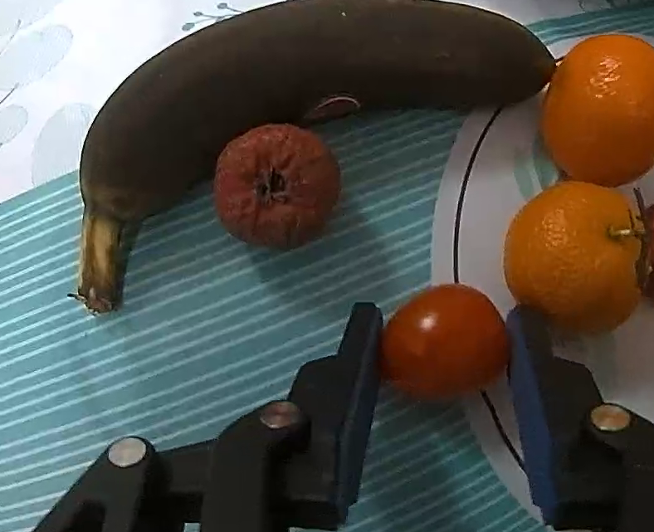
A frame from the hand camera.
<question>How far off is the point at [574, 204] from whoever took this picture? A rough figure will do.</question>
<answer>4 inches</answer>
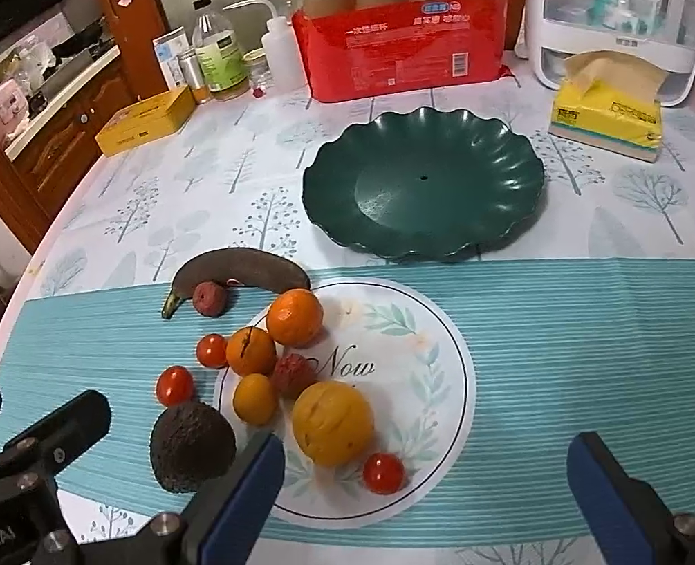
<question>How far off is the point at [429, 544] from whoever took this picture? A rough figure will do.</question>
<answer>9 inches</answer>
